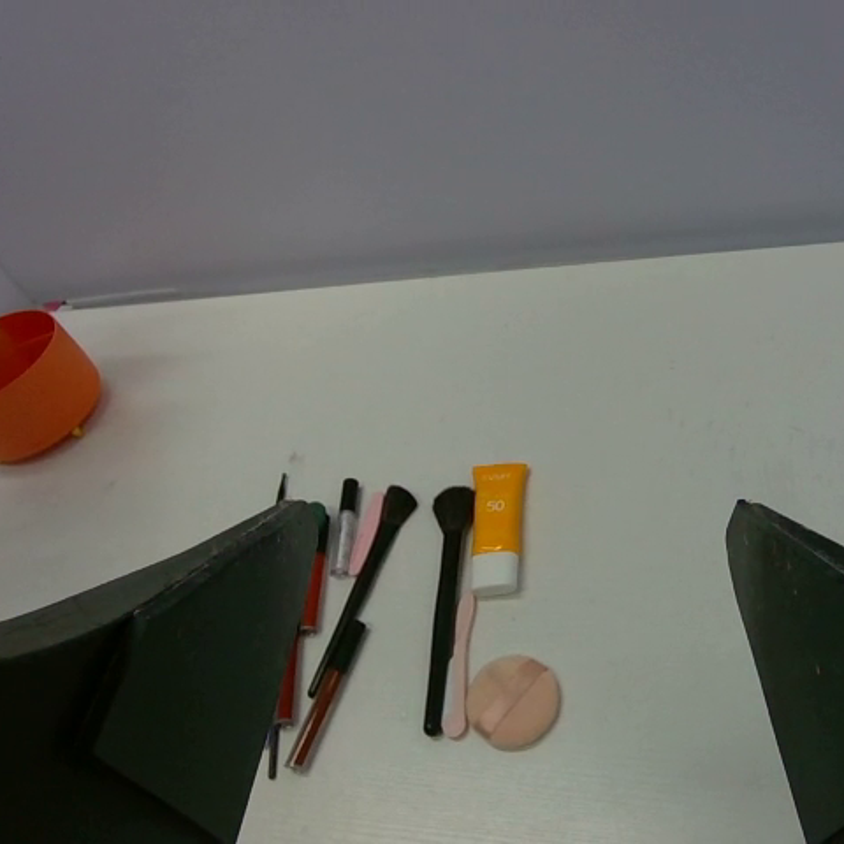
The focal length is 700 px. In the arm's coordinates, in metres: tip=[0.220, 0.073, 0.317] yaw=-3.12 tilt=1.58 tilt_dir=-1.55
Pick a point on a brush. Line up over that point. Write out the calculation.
Brush: pixel (454, 509)
Where the gripper would land: (634, 828)
Error right in the image ~ -0.116 m
Error up in the image ~ 0.222 m
Image right, in the arm's axes = (cos(yaw), sin(yaw)) = (cos(-3.12), sin(-3.12)) = (-1.000, -0.022)
Image up, in the arm's axes = (-sin(yaw), cos(yaw)) = (0.022, -1.000)
Move = error right * image right + error up * image up = -0.116 * (-1.000, -0.022) + 0.222 * (0.022, -1.000) = (0.121, -0.219) m
New position = tip + move = (0.220, 0.073) + (0.121, -0.219) = (0.341, -0.146) m
Length of the move = sqrt(0.121**2 + (-0.219)**2) = 0.250 m
Lined up before moving (within 0.02 m)? 0.250 >= 0.02, so no
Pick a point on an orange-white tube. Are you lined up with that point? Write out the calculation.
Orange-white tube: pixel (500, 484)
Where the gripper would land: (634, 828)
Error right in the image ~ -0.080 m
Error up in the image ~ 0.239 m
Image right, in the arm's axes = (cos(yaw), sin(yaw)) = (cos(-3.12), sin(-3.12)) = (-1.000, -0.022)
Image up, in the arm's axes = (-sin(yaw), cos(yaw)) = (0.022, -1.000)
Move = error right * image right + error up * image up = -0.080 * (-1.000, -0.022) + 0.239 * (0.022, -1.000) = (0.085, -0.237) m
New position = tip + move = (0.220, 0.073) + (0.085, -0.237) = (0.305, -0.164) m
Length of the move = sqrt(0.085**2 + (-0.237)**2) = 0.252 m
Lined up (within 0.02 m)? 0.252 >= 0.02, so no
